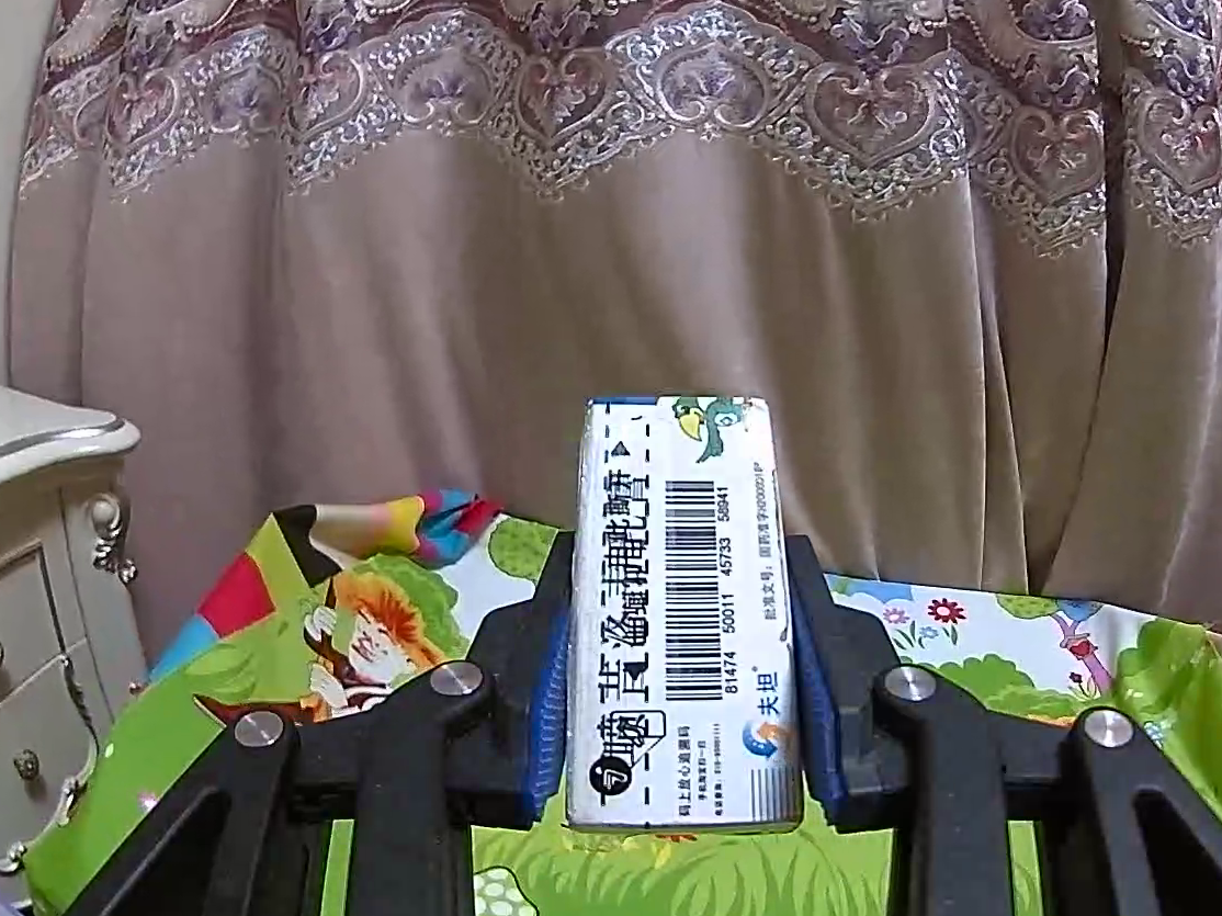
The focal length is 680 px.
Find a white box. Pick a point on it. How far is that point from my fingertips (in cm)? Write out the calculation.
Where the fingertips would meet: at (676, 550), depth ≈ 13.1 cm
White box: at (680, 658), depth ≈ 9.2 cm
Ahead = object depth - fingertip depth = 9.2 - 13.1 = -3.9 cm
Right of the fingertips ≈ 0.1 cm
Down from the fingertips ≈ 0.6 cm
Distance = sqrt(ahead^2 + right^2 + down^2) = sqrt((-3.9)^2 + 0.1^2 + 0.6^2) = 3.9 cm
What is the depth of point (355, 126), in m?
0.596
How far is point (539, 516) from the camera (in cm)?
75.9
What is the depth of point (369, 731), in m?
0.067
